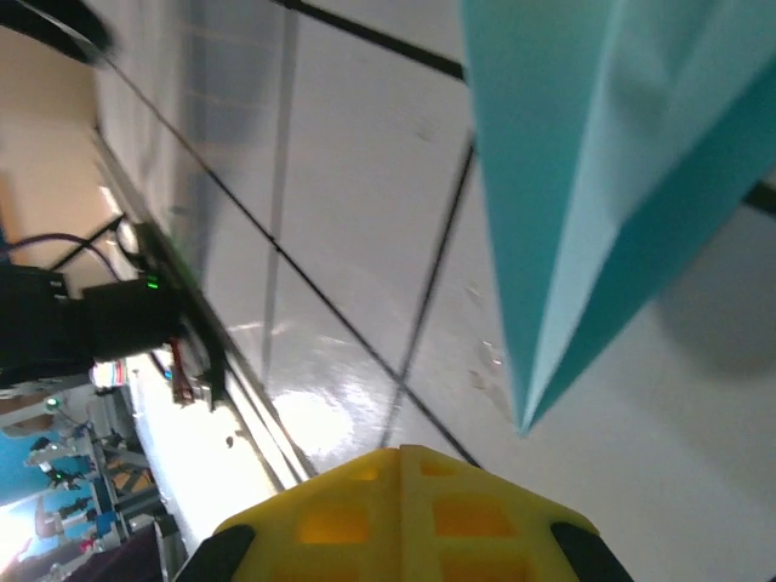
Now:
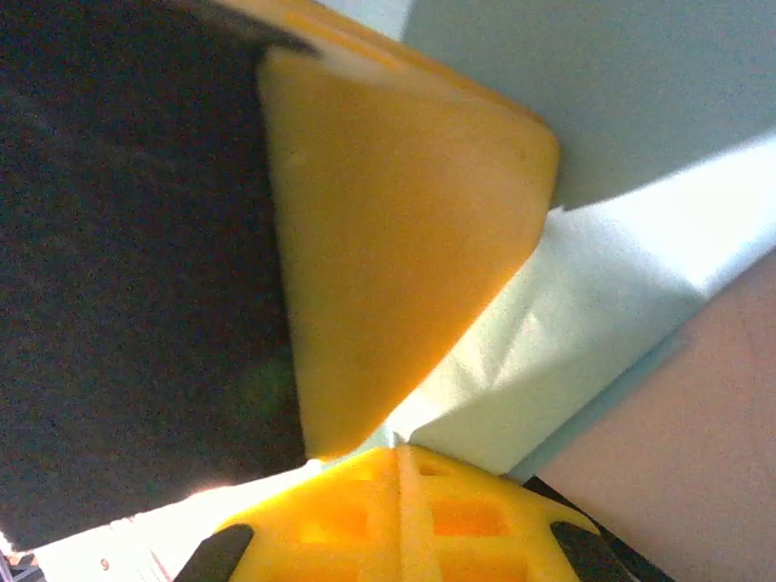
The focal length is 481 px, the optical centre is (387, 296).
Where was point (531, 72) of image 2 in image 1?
out of view
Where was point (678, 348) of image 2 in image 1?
out of view
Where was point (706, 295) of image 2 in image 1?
out of view
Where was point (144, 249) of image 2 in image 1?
out of view
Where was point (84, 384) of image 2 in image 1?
out of view
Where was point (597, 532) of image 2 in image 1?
on the gripper
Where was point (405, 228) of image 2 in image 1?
out of view
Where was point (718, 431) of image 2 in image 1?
out of view
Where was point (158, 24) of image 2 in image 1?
out of view
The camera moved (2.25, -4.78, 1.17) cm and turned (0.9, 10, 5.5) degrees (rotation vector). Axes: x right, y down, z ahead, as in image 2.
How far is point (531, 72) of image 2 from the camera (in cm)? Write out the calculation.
Same point in image 1: out of view, so can't triangulate
Estimated depth ≈ 5.7 cm
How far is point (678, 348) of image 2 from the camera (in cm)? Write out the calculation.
Same point in image 1: out of view, so can't triangulate
Estimated depth ≈ 5.4 cm
